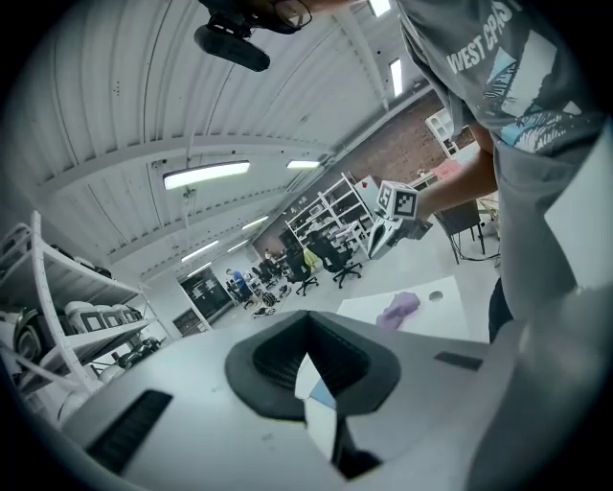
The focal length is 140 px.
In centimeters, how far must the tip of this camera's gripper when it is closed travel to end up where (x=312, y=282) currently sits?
345.5

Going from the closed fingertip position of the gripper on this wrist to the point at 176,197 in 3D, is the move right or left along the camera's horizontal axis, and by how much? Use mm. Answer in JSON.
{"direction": "left", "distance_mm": 2157}

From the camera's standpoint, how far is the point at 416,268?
1728 mm

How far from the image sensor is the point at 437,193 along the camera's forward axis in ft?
0.848

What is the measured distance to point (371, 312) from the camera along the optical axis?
2.026 ft

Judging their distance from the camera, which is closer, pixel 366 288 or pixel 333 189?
pixel 366 288

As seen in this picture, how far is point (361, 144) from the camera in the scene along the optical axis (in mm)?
3666

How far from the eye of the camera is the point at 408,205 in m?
0.270

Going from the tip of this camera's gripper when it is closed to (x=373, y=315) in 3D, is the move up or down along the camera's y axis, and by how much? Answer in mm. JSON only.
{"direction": "down", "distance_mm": 285}

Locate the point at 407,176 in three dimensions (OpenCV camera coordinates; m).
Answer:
(2.899, -1.858, 3.403)

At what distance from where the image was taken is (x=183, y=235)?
120.58 inches

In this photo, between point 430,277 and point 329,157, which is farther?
point 329,157

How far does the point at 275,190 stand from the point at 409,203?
181.37 inches

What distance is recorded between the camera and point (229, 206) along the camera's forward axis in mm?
3279

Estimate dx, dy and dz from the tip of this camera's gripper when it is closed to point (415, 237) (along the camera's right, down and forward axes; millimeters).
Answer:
(273, -66, 208)

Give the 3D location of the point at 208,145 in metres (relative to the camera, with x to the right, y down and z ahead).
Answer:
(-1.136, -1.135, 1.312)

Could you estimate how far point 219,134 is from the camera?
4.759ft

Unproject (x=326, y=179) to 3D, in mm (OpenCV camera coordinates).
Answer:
(710, -2153, 4722)

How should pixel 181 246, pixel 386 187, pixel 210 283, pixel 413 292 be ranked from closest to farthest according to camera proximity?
pixel 386 187, pixel 413 292, pixel 181 246, pixel 210 283

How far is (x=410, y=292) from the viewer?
0.557 m

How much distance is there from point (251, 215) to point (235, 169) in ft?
10.727

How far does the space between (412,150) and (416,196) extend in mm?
4536

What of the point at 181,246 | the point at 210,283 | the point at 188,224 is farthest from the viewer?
the point at 210,283

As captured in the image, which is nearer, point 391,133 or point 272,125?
point 272,125

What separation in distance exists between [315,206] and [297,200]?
790 mm

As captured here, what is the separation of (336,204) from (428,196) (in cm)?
452.8

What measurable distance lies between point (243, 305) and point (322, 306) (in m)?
4.196
